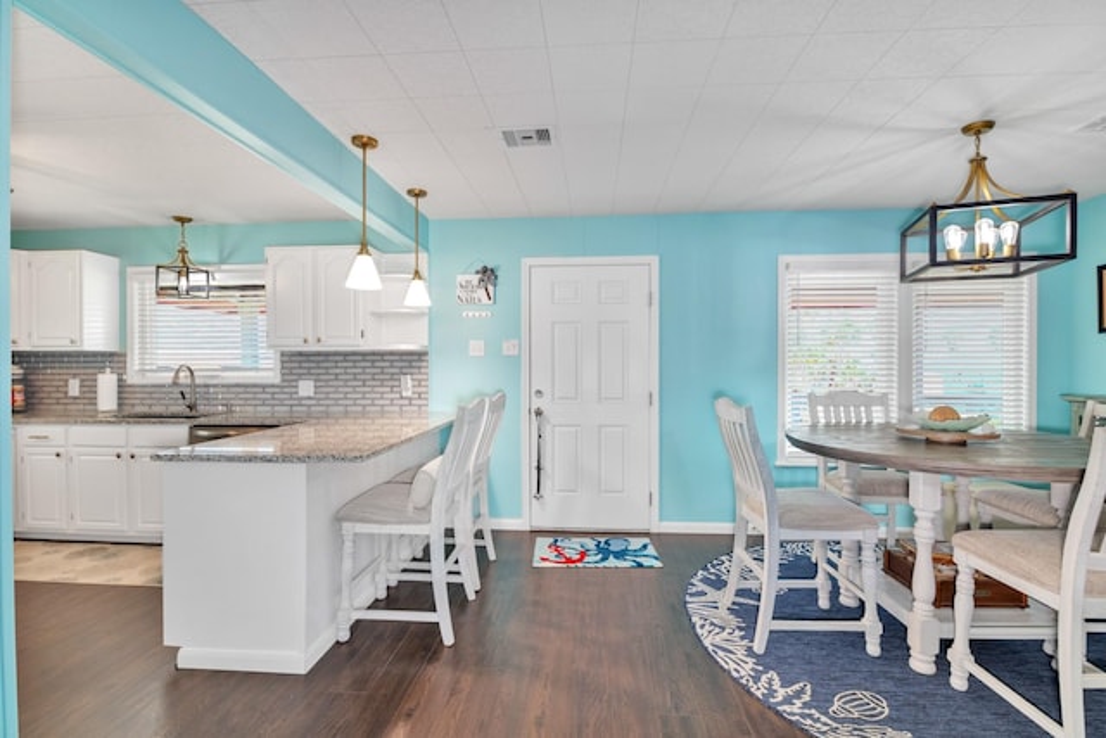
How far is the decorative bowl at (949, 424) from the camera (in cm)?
249.8
